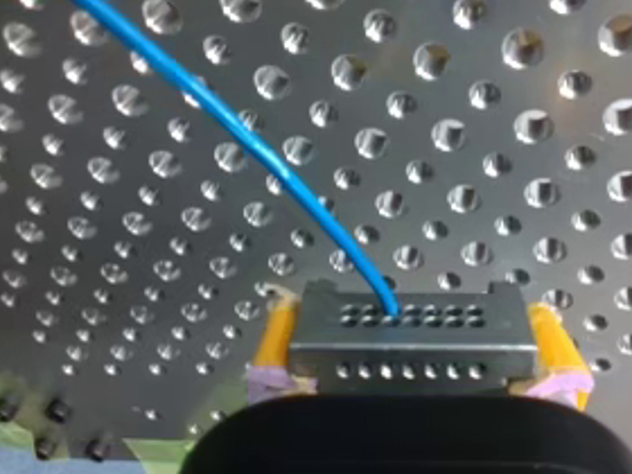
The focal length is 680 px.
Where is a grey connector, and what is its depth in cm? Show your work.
Location: (416, 353)
Endpoints: (292, 340), (536, 340)
Size in the image = 536 - 292 = 244 px
Actual size ≈ 4.3 cm
Distance from the camera = focal length * actual size / size in the image = 680 * 4.3 / 244 = 12.0 cm
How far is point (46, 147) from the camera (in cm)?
19.0
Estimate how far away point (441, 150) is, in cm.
16.8
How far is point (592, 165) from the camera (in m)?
0.165
